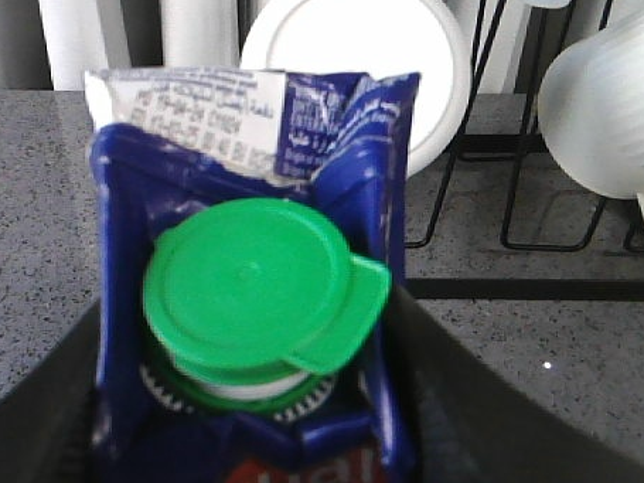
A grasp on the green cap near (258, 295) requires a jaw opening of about 0.032 metres.
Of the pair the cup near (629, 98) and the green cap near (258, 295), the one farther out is the cup.
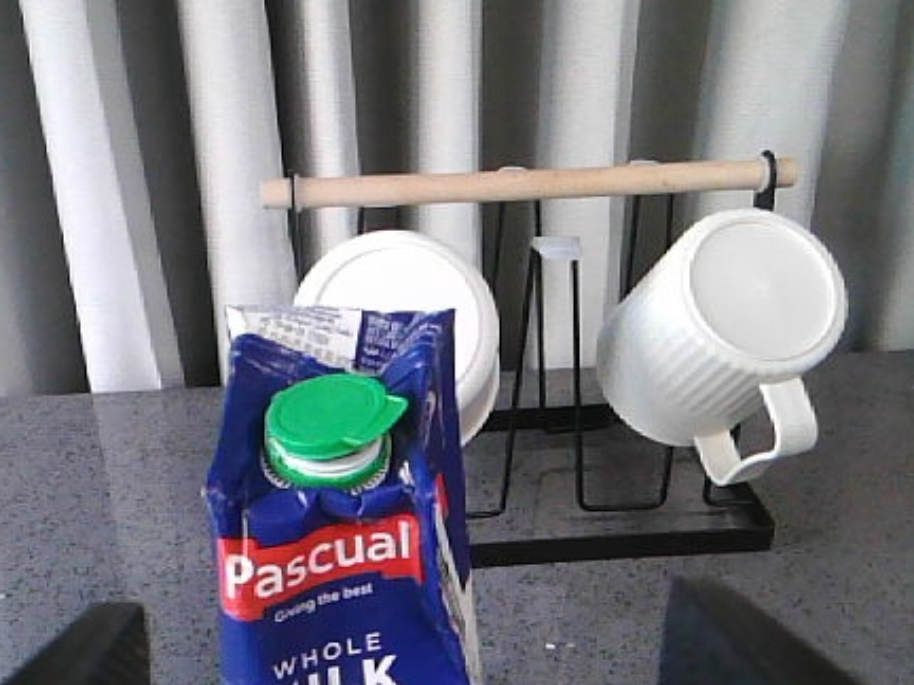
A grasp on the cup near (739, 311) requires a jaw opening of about 0.113 metres.
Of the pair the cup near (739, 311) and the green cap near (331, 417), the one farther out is the cup.
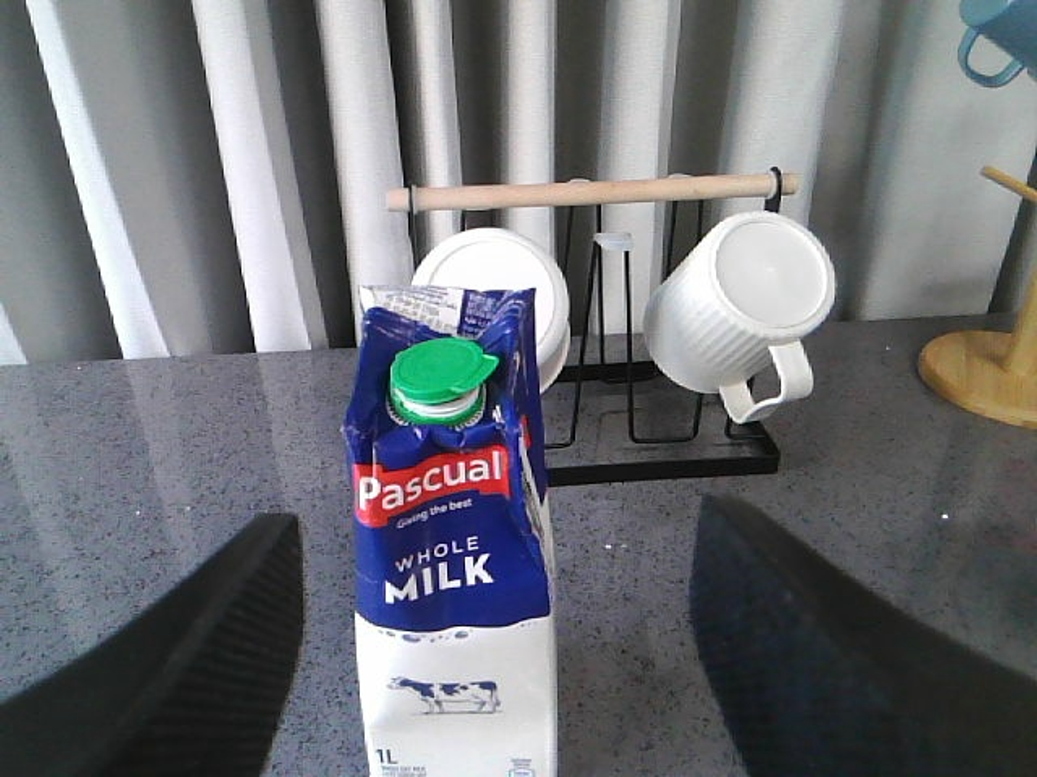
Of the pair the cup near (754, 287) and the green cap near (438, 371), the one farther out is the cup.
